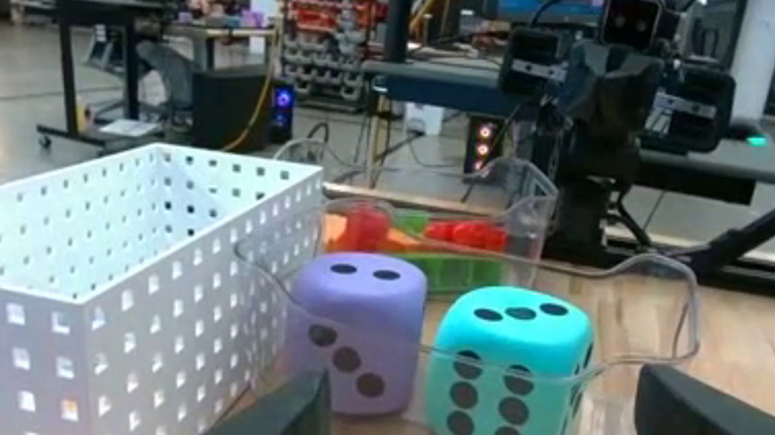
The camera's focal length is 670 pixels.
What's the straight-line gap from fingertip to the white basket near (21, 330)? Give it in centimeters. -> 22.9 cm
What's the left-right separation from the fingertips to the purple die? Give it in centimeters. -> Left 5.0 cm
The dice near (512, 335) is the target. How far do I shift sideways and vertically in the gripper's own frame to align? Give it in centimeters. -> Right 3.4 cm and down 9.8 cm
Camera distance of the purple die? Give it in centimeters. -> 39.3 cm
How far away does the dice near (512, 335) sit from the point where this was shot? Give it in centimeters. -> 36.2 cm
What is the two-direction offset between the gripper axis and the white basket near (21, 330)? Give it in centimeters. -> Left 17.2 cm and down 5.4 cm
